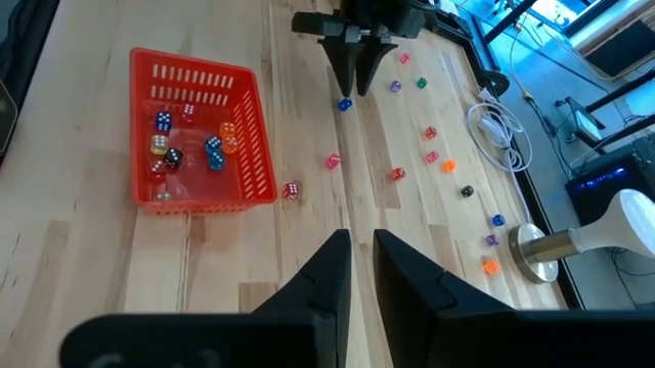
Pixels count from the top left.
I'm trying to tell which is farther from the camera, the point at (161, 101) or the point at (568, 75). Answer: the point at (568, 75)
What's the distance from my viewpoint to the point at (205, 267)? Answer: 0.30 meters
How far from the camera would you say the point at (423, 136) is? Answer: 0.55 meters
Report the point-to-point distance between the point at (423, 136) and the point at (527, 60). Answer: 3.82 meters
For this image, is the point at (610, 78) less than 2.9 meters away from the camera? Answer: no
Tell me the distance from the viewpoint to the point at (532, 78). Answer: 3.45 meters
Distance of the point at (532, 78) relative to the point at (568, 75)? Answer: 0.99 meters
